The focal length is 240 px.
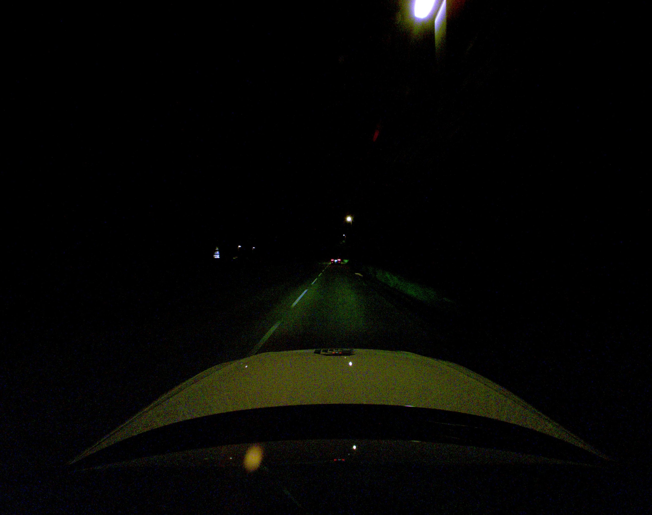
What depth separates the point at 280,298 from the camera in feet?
31.1

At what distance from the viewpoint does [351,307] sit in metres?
7.40

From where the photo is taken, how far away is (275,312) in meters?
6.99

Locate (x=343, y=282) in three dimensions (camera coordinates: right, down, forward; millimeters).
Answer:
(815, 1580, 14730)

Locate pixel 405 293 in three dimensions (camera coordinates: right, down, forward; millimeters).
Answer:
(2641, 1324, 8650)

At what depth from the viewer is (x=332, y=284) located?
46.1 feet

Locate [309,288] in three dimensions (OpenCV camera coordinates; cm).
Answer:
(-107, 162, 1231)

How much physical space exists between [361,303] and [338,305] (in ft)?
2.64

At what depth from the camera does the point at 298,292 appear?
10.9 m

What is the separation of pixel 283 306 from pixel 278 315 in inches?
47.6

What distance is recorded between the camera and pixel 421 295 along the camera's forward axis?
7134mm

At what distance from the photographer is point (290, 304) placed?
26.7 ft

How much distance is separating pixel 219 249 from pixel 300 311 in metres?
9.23

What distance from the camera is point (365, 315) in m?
6.40

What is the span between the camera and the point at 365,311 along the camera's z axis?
22.3 feet

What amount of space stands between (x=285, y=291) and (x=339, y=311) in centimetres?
499
